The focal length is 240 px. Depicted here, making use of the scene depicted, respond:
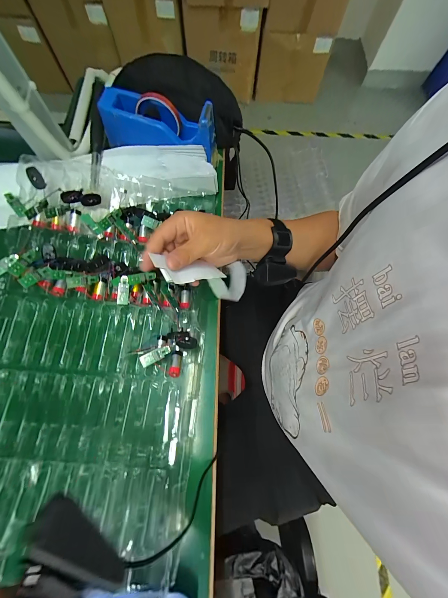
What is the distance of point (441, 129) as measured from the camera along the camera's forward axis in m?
0.20

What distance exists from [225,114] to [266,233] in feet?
1.02

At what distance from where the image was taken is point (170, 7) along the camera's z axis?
108.7cm

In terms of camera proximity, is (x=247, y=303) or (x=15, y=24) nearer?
(x=247, y=303)

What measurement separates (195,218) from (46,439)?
350 mm

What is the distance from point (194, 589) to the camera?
0.903 feet

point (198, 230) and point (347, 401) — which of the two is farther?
point (198, 230)

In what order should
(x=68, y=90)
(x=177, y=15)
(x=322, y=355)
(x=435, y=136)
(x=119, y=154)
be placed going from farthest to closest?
(x=68, y=90) → (x=177, y=15) → (x=119, y=154) → (x=322, y=355) → (x=435, y=136)

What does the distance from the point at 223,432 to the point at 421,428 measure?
0.39 metres

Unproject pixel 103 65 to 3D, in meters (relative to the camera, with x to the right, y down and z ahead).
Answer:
(-0.810, -1.564, 1.574)

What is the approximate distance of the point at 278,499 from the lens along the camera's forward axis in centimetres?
43.8

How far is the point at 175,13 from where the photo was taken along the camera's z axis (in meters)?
1.07

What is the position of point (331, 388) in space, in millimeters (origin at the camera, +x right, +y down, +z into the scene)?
(115, 96, 253)

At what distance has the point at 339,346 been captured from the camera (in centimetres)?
25.8

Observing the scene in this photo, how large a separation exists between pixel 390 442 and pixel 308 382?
12.4 centimetres

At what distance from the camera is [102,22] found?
116.7cm

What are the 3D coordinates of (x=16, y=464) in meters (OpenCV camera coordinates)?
(-0.264, 0.209, 0.298)

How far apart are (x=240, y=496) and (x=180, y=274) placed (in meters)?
0.45

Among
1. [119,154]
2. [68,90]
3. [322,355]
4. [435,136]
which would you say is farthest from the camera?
[68,90]

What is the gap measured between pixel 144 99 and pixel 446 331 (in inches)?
20.60

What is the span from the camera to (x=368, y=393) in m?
0.20

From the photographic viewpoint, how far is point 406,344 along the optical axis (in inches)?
7.18

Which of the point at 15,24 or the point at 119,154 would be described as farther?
the point at 15,24
